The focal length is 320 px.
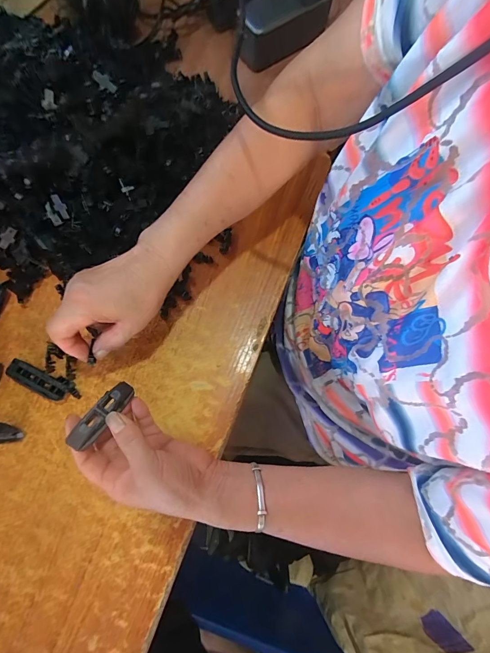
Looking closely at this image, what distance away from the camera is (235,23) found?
0.518 meters

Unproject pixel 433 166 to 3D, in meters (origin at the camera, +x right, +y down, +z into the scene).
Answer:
(0.121, -0.101, 0.223)

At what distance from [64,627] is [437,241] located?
487 millimetres

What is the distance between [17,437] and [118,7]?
0.569 meters

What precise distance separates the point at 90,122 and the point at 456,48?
0.316m

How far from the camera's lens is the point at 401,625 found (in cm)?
60.0

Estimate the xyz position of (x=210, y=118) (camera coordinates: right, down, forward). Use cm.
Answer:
(-4.7, -27.2, 46.0)

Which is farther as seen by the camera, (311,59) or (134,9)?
(134,9)

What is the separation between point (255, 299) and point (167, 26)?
0.430m

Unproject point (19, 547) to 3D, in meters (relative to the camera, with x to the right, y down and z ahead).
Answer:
(-0.243, 0.238, 0.320)

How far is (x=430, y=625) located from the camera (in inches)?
22.93

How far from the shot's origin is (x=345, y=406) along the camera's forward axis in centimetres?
38.8

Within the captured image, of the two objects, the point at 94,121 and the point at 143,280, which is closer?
the point at 143,280

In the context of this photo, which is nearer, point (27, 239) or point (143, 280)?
point (143, 280)

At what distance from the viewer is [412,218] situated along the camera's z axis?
24.6cm

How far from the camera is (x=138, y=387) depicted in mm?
371

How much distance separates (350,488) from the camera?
11.79 inches

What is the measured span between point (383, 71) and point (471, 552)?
36.3 centimetres

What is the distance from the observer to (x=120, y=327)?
1.012ft

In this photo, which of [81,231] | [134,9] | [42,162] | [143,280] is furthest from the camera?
[134,9]

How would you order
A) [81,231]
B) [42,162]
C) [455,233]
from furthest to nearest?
1. [81,231]
2. [42,162]
3. [455,233]

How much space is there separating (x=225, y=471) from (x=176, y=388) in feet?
0.379

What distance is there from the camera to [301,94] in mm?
314
